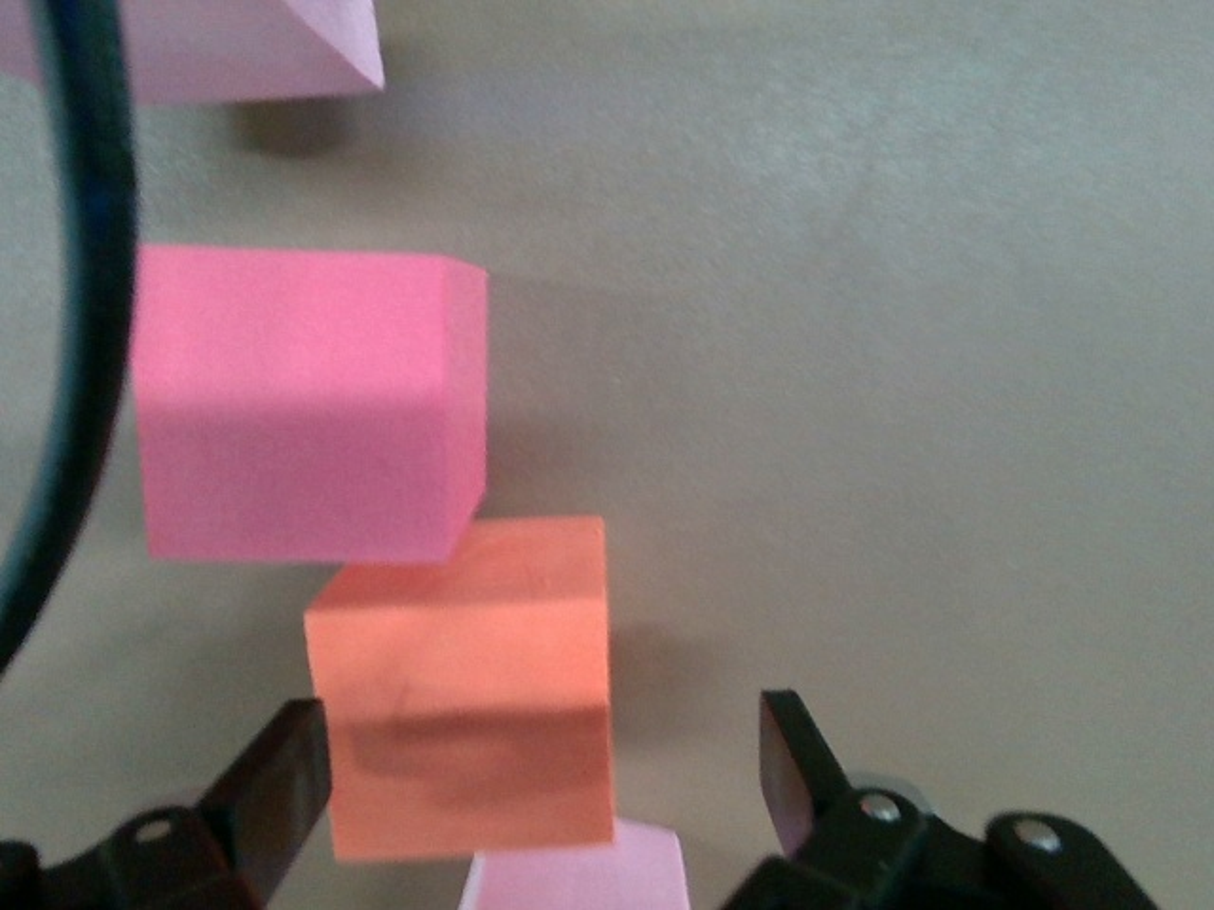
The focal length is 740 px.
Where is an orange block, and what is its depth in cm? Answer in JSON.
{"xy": [465, 685], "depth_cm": 15.2}
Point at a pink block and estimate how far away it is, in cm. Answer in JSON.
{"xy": [306, 406], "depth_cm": 13.9}
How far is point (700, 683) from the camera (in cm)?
21.8
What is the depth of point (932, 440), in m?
0.205
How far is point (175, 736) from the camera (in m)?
0.218
